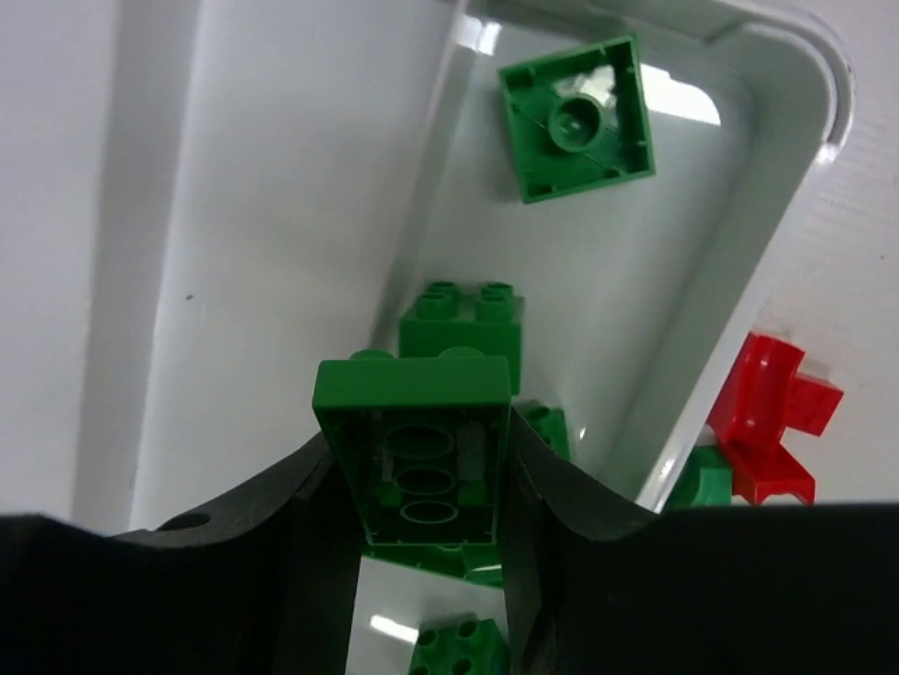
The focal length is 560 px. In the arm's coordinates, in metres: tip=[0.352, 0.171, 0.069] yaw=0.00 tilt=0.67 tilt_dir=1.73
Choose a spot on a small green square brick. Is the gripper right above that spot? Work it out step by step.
Small green square brick: at (413, 428)
Going straight down, the gripper lands at: (433, 413)
Gap right in the image ≈ 0.004 m
Gap up in the image ≈ 0.013 m (as if seen from straight overhead; perspective puts the point's pixel below the landing spot)
Image right, in the arm's axes = (cos(yaw), sin(yaw)) = (cos(0.00), sin(0.00)) = (1.000, 0.000)
Image up, in the arm's axes = (-sin(yaw), cos(yaw)) = (0.000, 1.000)
Move = gap right * image right + gap up * image up = 0.004 * (1.000, 0.000) + 0.013 * (0.000, 1.000) = (0.004, 0.013) m
Target = tip + move = (0.352, 0.171) + (0.004, 0.013) = (0.356, 0.184) m
Distance to move = sqrt(0.004^2 + 0.013^2) = 0.014 m
Lined up (within 0.02 m)? 0.014 < 0.02, so yes
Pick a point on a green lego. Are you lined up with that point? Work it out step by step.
Green lego: at (576, 108)
Going straight down, the gripper lands at: (433, 413)
Gap right in the image ≈ 0.035 m
Gap up in the image ≈ 0.076 m
Image right, in the arm's axes = (cos(yaw), sin(yaw)) = (cos(0.00), sin(0.00)) = (1.000, 0.000)
Image up, in the arm's axes = (-sin(yaw), cos(yaw)) = (0.000, 1.000)
Move = gap right * image right + gap up * image up = 0.035 * (1.000, 0.000) + 0.076 * (0.000, 1.000) = (0.035, 0.076) m
Target = tip + move = (0.352, 0.171) + (0.035, 0.076) = (0.387, 0.247) m
Distance to move = sqrt(0.035^2 + 0.076^2) = 0.084 m
Lined up (within 0.02 m)? 0.084 >= 0.02, so no
